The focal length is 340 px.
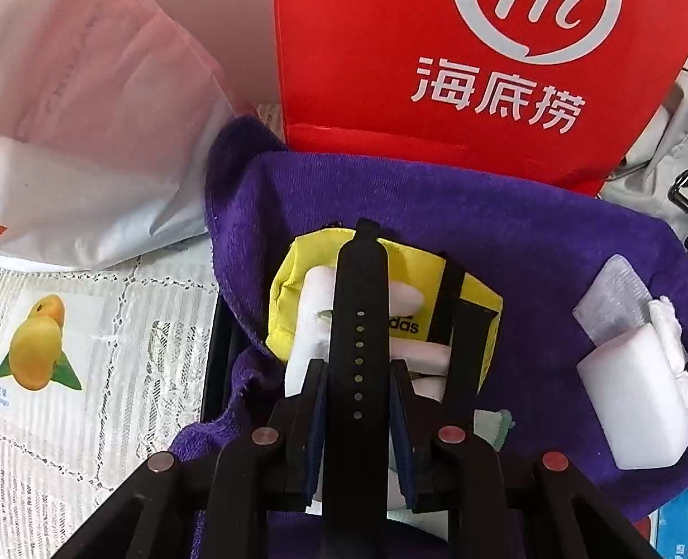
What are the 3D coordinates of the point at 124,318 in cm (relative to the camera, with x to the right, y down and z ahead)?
(-12.6, 2.2, 16.8)

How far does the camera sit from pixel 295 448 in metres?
0.076

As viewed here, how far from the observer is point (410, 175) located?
0.184 metres

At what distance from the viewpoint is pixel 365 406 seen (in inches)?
4.21

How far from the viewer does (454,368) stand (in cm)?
13.1

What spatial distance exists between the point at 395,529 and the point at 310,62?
217 mm

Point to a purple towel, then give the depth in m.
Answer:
(502, 242), 0.199 m

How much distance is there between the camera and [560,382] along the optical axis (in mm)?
163

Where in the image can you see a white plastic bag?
[55,119]

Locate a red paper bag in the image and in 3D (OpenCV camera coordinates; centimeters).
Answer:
(446,24), at (4.3, -11.1, 11.4)

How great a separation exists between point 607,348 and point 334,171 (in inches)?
7.18

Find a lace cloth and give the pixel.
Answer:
(83, 370)

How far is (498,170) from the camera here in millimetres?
187

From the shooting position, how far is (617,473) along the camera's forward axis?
133 mm

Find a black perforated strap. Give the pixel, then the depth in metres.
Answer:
(359, 320), 0.122 metres

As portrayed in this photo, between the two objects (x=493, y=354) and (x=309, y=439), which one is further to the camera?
(x=493, y=354)

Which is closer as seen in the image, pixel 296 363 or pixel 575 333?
pixel 296 363

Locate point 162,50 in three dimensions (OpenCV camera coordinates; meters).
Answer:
(-0.082, -0.102, 0.113)

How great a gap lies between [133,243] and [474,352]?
0.178m

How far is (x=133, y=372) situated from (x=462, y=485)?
16.8 cm

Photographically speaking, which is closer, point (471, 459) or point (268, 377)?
point (471, 459)

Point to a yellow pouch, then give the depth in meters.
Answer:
[418,270], 0.161 meters

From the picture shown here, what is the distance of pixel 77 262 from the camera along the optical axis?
0.492 ft
